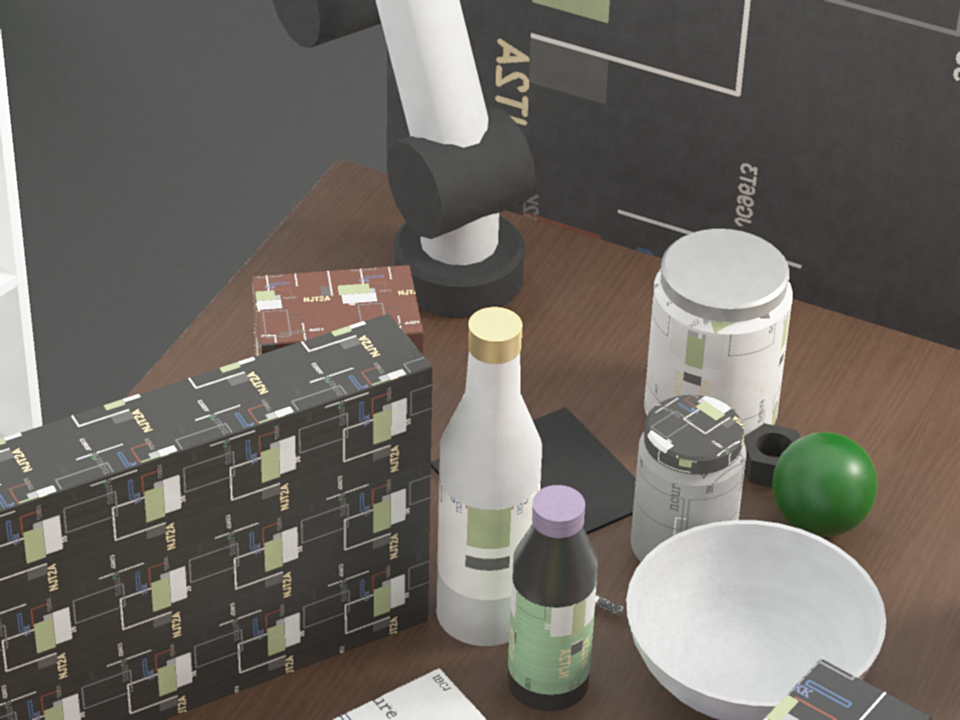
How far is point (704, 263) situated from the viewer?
69.31 inches

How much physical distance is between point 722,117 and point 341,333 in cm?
52.6

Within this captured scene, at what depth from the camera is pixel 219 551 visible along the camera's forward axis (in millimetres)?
1554

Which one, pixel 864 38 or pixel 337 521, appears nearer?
pixel 337 521

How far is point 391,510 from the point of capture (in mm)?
1607

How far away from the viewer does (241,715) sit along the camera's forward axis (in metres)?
1.622

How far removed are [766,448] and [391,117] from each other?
1.620 feet

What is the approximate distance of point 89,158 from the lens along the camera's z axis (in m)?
3.121

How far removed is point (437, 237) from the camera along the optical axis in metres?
1.891

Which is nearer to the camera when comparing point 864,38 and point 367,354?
point 367,354

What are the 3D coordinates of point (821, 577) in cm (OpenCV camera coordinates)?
(21.0, 13.4, 167.5)

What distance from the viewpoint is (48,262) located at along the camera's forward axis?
2.974 m

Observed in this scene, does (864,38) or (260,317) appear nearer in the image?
(260,317)

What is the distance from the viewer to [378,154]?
3.141 m

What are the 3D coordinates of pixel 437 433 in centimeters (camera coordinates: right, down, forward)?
(-2.8, 4.9, 181.8)

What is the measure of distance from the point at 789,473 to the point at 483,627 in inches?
8.73

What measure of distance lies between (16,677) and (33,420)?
117.7 cm

